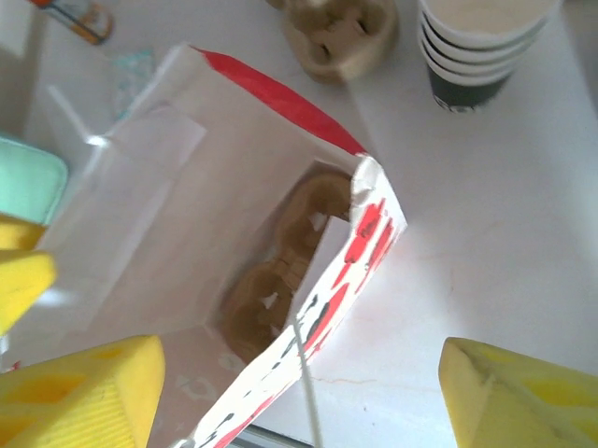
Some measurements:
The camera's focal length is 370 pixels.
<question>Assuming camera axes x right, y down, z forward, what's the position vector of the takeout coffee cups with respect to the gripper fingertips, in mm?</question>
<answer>(117, -150, 152)</answer>
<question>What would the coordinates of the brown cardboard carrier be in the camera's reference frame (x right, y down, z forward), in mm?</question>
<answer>(-7, 30, 386)</answer>
